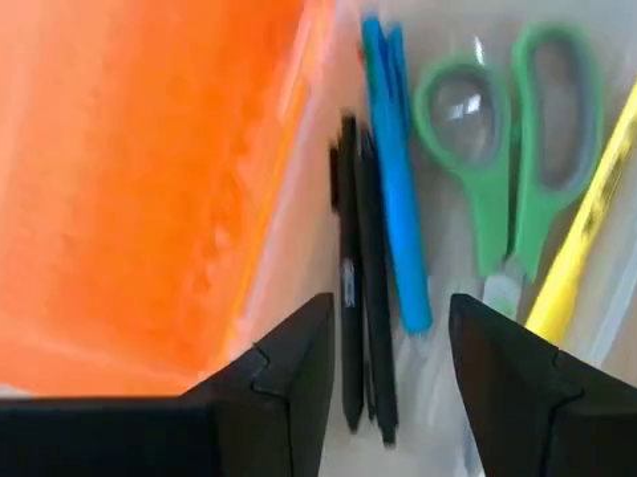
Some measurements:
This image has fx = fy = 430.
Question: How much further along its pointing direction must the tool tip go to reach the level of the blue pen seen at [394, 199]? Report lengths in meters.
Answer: 0.080 m

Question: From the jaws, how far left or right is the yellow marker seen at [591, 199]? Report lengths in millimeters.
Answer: 85 mm to the right

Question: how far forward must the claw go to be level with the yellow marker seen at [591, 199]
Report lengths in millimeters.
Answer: 75 mm

